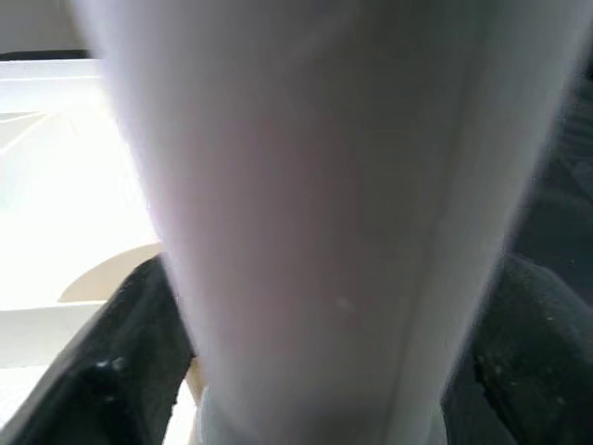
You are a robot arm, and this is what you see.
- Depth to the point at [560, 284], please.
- ~6.6 cm
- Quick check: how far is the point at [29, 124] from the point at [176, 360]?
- ~28.3 cm
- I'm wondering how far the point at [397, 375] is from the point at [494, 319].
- ~2.3 cm
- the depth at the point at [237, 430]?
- ~6.8 cm
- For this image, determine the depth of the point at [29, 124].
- ~27.4 cm
